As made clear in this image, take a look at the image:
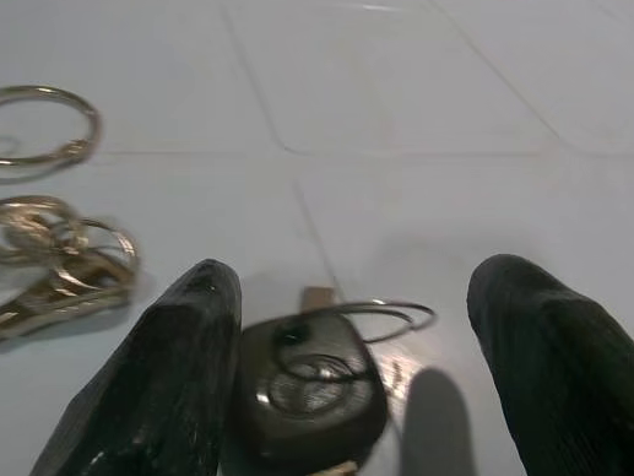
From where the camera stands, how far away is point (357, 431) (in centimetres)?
9.2

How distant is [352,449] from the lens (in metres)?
0.092

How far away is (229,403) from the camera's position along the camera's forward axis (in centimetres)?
9.2

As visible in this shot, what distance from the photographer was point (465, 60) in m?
0.226

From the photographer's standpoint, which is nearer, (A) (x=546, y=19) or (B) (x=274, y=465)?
(B) (x=274, y=465)

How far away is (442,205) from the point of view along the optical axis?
0.159m

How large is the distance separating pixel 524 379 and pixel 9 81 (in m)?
0.175

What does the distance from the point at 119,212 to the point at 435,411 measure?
9.7cm

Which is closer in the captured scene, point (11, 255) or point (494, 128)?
point (11, 255)

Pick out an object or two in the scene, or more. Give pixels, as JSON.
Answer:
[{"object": "wire ring", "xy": [402, 306]}]

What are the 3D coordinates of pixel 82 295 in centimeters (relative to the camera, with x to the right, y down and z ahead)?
(-5.3, 1.3, 11.3)

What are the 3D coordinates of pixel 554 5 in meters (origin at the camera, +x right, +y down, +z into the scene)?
(0.139, -0.136, 0.291)

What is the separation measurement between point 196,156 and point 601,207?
13.8cm

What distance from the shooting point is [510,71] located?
0.226m

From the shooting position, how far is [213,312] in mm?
79

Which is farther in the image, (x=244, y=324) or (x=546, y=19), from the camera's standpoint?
(x=546, y=19)

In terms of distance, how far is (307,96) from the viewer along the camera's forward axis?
18.8cm

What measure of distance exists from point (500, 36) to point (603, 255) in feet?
0.467
